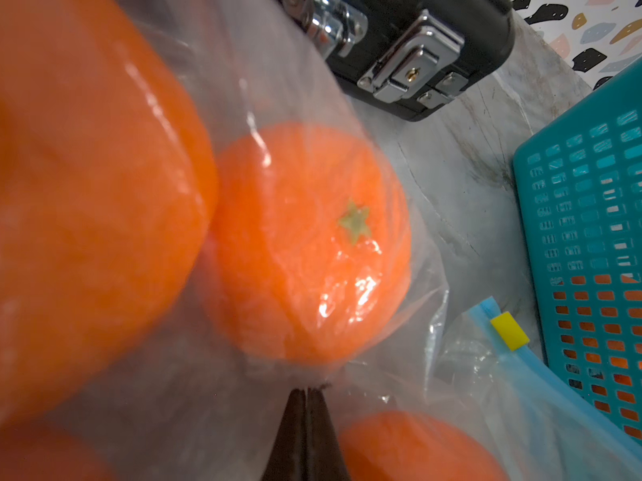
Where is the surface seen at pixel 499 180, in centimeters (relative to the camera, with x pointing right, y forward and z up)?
(14.9, 23.6, 4.7)

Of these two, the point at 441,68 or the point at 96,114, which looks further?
the point at 441,68

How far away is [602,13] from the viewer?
0.38 meters

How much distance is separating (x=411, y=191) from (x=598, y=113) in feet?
0.46

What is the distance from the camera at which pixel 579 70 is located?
1.494ft

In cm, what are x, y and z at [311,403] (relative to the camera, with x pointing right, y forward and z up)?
(-0.3, 8.1, -4.7)

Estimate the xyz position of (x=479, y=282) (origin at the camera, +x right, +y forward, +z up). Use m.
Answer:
(0.111, 0.196, -0.029)

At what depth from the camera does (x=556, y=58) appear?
14.62 inches

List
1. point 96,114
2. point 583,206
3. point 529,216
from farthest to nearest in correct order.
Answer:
point 529,216, point 583,206, point 96,114

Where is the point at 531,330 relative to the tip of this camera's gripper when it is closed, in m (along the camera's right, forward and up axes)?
(0.177, 0.134, -0.016)

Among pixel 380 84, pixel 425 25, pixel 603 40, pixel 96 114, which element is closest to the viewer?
pixel 96 114

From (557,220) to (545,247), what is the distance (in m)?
0.02

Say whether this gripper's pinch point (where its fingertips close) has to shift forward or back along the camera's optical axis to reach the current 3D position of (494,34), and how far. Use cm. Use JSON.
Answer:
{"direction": "forward", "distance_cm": 2.9}

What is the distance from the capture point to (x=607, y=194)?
18.9 cm

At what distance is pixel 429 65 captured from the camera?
4.70 inches

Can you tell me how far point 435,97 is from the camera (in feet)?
0.48

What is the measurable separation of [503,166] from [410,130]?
120 millimetres

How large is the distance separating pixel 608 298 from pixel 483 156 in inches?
4.86

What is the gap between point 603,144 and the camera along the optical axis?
19.0 cm

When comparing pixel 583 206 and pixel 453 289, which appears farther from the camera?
pixel 583 206

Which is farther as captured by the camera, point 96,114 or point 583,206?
point 583,206

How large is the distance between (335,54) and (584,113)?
193 mm

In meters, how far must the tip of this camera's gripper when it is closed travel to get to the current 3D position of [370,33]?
0.14

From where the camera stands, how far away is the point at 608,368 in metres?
0.19

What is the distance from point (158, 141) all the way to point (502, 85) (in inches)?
12.58

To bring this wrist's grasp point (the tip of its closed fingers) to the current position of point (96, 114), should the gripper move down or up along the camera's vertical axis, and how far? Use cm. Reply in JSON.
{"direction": "up", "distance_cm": 7.5}

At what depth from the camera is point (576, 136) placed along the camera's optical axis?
7.99 inches
